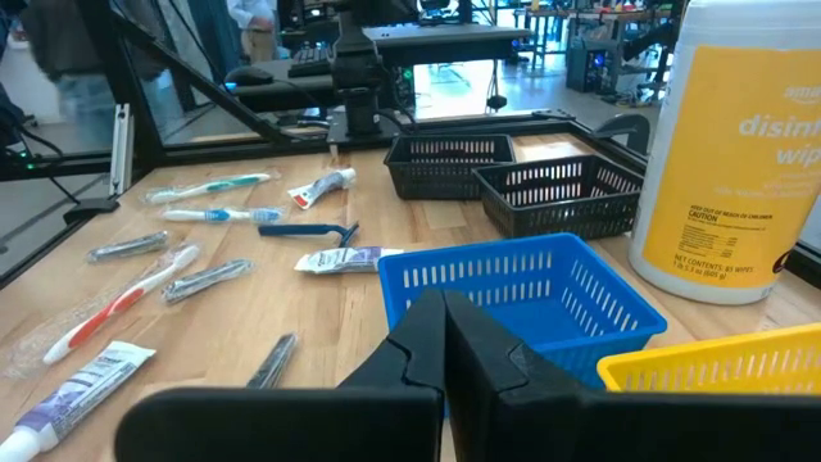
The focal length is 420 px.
fingertips to the blue plastic basket located at (540,281) under 50 cm? Answer yes or no. Yes
